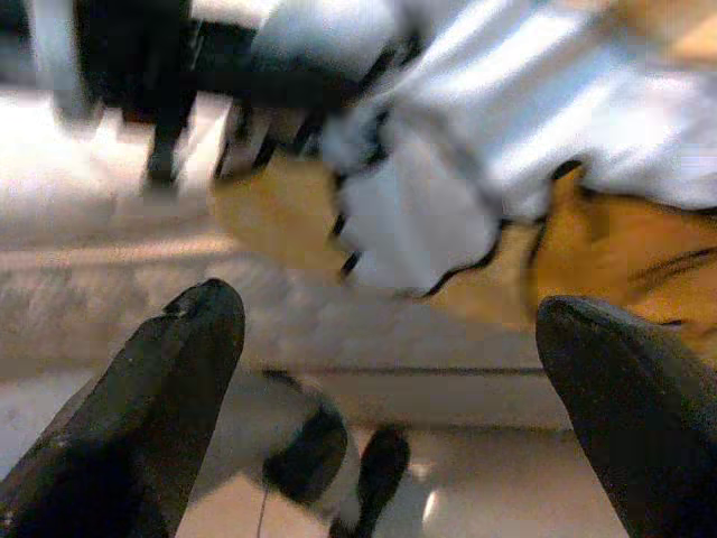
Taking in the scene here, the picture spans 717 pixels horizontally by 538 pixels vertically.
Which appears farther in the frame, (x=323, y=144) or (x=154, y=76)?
(x=323, y=144)

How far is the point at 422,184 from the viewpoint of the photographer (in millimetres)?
225

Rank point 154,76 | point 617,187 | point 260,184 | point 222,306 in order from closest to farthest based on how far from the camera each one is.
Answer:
point 222,306
point 154,76
point 617,187
point 260,184

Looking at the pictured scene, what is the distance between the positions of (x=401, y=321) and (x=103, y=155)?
0.255 metres

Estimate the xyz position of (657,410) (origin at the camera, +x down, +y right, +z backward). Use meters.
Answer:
(0.021, 0.042, -0.065)

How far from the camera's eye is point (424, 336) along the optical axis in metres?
0.410

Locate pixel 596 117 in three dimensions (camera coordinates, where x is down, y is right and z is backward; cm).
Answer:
(-6.1, 9.7, -18.8)

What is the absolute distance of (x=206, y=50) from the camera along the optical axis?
0.524 feet

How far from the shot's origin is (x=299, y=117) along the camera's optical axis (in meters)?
0.191

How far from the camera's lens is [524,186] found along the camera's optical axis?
20.8 centimetres

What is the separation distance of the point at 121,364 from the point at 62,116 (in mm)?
127

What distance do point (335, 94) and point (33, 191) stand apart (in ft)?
0.955

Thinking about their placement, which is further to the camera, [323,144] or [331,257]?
[331,257]

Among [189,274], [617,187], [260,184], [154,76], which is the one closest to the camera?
[154,76]

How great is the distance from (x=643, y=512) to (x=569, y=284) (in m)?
0.165

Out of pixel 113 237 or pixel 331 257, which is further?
pixel 113 237

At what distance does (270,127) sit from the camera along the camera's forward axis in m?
0.199

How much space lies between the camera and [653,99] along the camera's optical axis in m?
0.179

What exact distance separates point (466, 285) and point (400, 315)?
13.7 cm

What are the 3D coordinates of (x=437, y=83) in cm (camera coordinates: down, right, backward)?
(-7.7, 3.2, -19.5)

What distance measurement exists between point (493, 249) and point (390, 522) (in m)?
0.560

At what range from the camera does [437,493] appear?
0.650 metres

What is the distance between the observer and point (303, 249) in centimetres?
26.8
